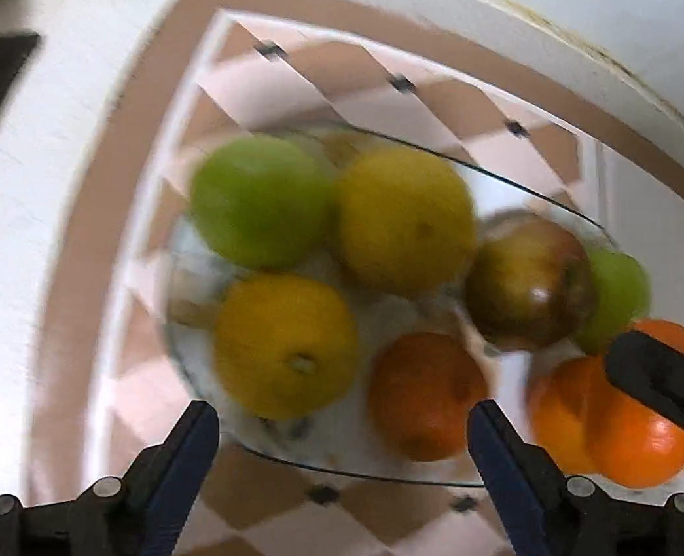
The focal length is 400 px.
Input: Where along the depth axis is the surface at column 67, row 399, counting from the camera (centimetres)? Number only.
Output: 16.8
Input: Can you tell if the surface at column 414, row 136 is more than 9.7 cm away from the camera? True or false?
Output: true
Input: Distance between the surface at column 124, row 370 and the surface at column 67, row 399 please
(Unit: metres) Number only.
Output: 0.040
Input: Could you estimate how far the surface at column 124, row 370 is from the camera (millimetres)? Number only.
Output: 177
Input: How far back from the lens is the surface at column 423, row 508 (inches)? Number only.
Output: 7.7
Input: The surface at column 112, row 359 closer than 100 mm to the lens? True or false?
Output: false
